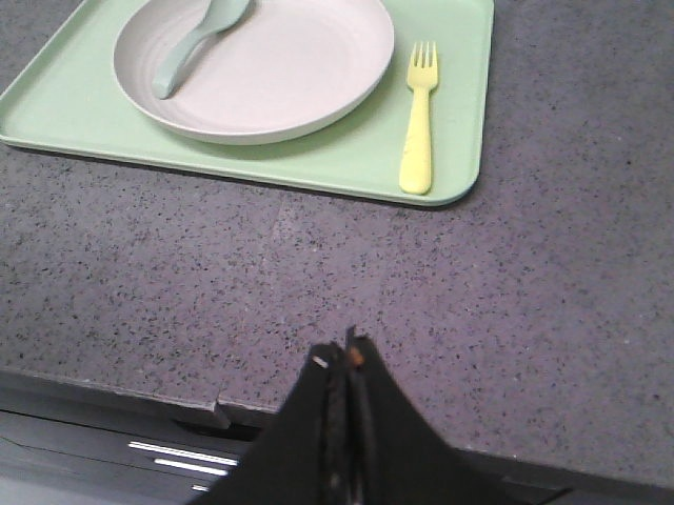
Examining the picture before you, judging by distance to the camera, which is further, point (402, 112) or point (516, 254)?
point (402, 112)

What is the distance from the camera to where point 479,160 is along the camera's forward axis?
0.36 m

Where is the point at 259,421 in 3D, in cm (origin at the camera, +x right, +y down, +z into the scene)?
(-4.1, 10.1, 29.1)

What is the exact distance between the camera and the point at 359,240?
0.34 m

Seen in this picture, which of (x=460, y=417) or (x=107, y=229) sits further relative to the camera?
(x=107, y=229)

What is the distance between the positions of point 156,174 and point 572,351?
0.30m

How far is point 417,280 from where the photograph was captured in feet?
1.05

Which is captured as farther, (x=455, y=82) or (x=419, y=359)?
(x=455, y=82)

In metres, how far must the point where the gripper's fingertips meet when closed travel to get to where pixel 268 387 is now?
0.18

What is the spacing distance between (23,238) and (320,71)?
0.26 m

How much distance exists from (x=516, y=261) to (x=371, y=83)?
168 mm

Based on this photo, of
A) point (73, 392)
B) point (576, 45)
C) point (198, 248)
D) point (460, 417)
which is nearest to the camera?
point (460, 417)

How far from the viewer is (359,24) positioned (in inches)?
18.46

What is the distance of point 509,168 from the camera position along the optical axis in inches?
14.58

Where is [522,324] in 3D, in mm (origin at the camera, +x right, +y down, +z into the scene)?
(109, 49, 302)

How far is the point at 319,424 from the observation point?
8.0cm

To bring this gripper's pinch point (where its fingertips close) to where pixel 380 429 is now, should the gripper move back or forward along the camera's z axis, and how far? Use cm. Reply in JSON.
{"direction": "back", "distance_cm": 3.8}

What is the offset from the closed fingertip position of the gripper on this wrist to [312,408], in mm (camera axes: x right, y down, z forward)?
(-6, -5, -32)

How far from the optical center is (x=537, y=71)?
42.9 centimetres

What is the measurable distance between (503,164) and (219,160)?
20.6cm

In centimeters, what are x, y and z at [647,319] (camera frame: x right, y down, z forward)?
(18.0, 4.5, 30.0)

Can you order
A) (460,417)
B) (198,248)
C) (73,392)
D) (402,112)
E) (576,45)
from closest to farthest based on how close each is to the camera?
(460,417)
(73,392)
(198,248)
(402,112)
(576,45)

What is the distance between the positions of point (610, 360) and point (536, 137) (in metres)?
0.17

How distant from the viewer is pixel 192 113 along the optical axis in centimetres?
41.4

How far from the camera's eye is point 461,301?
1.022ft

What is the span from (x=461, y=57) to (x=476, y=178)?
5.29 inches

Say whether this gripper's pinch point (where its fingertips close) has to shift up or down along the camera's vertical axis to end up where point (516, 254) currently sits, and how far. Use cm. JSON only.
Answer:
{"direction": "up", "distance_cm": 2.3}
